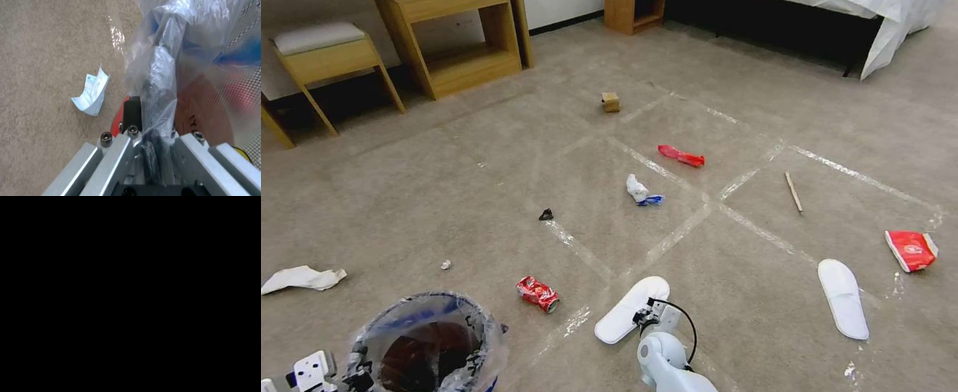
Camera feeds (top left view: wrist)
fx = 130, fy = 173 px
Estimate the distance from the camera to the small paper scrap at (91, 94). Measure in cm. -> About 37 centimetres
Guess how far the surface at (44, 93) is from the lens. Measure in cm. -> About 38 centimetres
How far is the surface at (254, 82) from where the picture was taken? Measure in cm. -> About 17 centimetres
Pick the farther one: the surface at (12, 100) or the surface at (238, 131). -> The surface at (12, 100)
